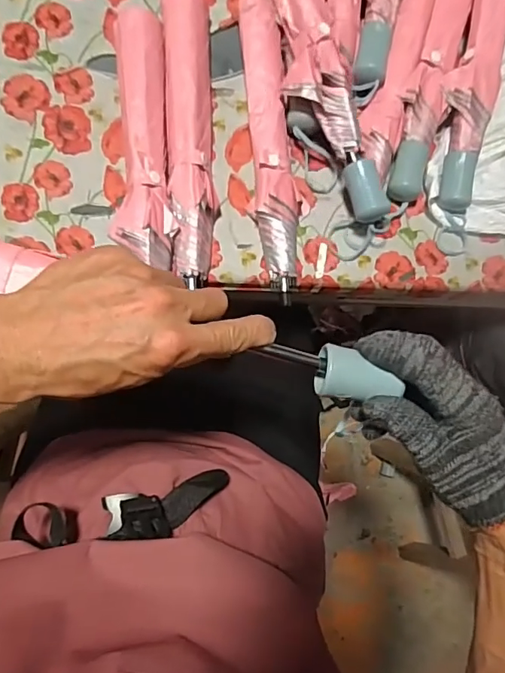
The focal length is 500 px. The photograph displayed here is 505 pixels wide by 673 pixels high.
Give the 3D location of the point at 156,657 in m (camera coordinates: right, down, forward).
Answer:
(-0.057, 0.191, 0.284)

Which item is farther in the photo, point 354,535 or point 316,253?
point 354,535

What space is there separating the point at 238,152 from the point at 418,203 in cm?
22.0

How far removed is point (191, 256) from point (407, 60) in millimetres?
338

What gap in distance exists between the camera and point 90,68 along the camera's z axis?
60.0 cm

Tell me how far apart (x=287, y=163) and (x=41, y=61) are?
292 millimetres

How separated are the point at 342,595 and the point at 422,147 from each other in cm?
110.3

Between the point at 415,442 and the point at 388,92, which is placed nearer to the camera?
the point at 415,442

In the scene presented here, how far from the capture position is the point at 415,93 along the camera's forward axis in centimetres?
57.0

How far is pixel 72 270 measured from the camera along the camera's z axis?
0.954ft

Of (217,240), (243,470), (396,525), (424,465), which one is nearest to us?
(424,465)

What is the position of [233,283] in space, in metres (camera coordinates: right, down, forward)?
(-0.020, -0.058, 0.572)

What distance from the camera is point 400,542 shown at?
1230 millimetres

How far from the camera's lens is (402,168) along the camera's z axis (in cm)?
57.8

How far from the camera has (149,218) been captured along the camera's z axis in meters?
0.529

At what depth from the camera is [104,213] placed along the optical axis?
57.3 cm

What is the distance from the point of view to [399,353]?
315mm

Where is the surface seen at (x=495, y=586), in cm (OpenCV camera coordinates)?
(17.5, 17.9, 33.1)

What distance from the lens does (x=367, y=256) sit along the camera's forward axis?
0.587 m

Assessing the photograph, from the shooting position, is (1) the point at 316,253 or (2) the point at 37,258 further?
(1) the point at 316,253

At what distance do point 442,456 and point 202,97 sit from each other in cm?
45.8

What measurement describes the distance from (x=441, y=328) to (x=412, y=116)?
0.814 meters

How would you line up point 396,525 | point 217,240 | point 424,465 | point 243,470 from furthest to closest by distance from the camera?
point 396,525 → point 217,240 → point 243,470 → point 424,465
